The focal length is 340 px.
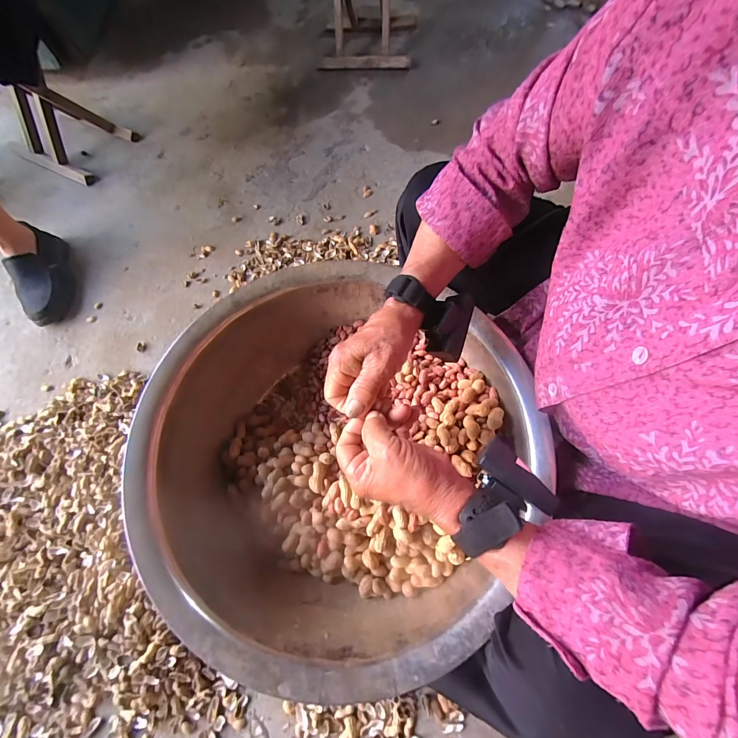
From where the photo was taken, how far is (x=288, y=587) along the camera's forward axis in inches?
15.74

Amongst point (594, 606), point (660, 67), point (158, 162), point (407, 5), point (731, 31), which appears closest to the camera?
point (731, 31)

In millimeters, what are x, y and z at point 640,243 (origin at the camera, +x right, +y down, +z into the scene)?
(178, -82, 223)

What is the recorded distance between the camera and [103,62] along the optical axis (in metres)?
1.01

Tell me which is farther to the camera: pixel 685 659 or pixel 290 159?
pixel 290 159

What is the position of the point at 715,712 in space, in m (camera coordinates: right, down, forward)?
(0.174, 0.173, 0.171)

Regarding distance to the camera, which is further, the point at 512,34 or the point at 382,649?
the point at 512,34

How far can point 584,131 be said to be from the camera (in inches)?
9.26

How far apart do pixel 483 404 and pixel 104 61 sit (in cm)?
146.3

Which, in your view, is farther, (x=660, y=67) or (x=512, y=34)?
(x=512, y=34)

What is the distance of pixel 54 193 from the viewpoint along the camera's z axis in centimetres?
90.3

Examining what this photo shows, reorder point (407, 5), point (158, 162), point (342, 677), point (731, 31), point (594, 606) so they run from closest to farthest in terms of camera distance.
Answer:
point (731, 31), point (594, 606), point (342, 677), point (407, 5), point (158, 162)

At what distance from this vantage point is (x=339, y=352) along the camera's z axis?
0.31 metres

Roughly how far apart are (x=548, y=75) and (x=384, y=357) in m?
0.24

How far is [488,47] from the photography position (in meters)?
0.84

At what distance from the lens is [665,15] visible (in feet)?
0.56

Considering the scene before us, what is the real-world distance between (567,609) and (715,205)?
24.8 centimetres

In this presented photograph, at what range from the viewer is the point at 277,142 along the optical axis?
2.949ft

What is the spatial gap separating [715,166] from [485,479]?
0.24 meters

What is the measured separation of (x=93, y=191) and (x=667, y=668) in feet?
4.38

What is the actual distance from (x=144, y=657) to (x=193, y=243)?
831mm

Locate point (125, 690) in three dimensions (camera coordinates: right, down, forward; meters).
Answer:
(-0.372, 0.491, 0.518)

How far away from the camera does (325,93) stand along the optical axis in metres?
0.88
